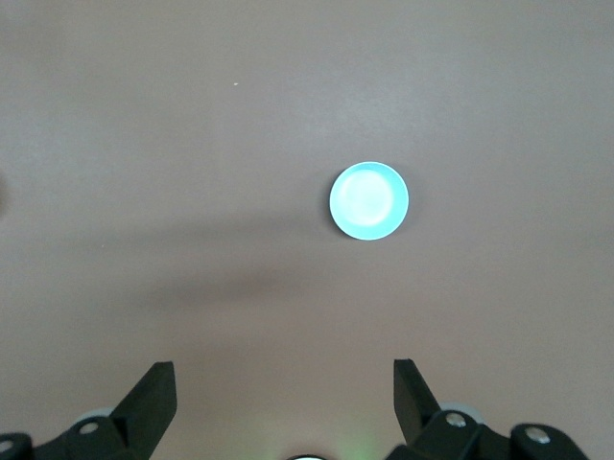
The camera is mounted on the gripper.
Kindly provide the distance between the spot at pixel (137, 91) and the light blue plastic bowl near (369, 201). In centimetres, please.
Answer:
roughly 40.2 centimetres
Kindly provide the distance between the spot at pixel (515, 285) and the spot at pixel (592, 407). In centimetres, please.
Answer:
roughly 29.0 centimetres
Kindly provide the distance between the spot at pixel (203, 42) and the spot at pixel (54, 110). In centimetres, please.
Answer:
roughly 25.9 centimetres
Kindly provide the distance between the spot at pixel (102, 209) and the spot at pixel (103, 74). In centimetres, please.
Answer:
roughly 21.1 centimetres
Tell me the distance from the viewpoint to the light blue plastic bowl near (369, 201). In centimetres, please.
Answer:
Somewhere near 60.2 centimetres.
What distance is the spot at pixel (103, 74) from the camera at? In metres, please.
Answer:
Estimated at 0.566 metres.
